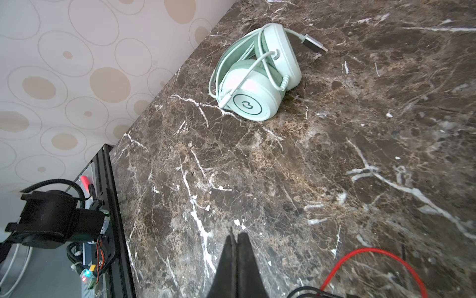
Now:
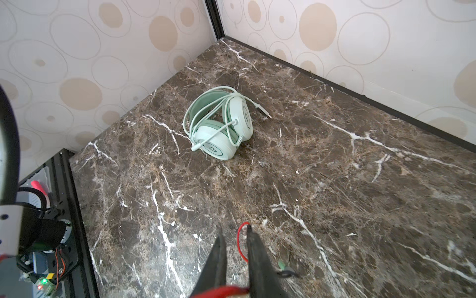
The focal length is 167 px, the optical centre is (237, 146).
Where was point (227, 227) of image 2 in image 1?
[281, 209]
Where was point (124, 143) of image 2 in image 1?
[153, 128]
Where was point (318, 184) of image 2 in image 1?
[441, 126]
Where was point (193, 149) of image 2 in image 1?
[220, 105]
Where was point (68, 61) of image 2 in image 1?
[92, 50]
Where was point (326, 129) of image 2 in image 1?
[435, 39]
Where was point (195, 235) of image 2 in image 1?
[236, 222]
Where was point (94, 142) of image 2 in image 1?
[128, 133]
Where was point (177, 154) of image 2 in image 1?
[206, 127]
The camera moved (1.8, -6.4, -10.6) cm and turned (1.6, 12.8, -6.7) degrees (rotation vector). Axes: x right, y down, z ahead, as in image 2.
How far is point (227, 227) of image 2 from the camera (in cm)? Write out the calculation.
In image 1: (281, 209)
Lens distortion: small, but non-square pixels can throw off triangulation
Depth by eye ≈ 34.5 cm
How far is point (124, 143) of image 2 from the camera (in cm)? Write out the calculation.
In image 1: (153, 128)
Lens distortion: small
Without the rotation = (153, 128) rotated by (-1.6, -12.8, 6.7) degrees = (103, 117)
Disparity in y = 117 - 143 = -26 px
Pixels from centre = 117 - 146 = -29 px
Depth = (focal length · move down - pixels from centre · move ahead) / disparity = (167 · (-6.4) - (-29) · (-10.6)) / (-26) = (-1068.8 - 307.4) / (-26) = -1376.2 / (-26) = 52.9 cm
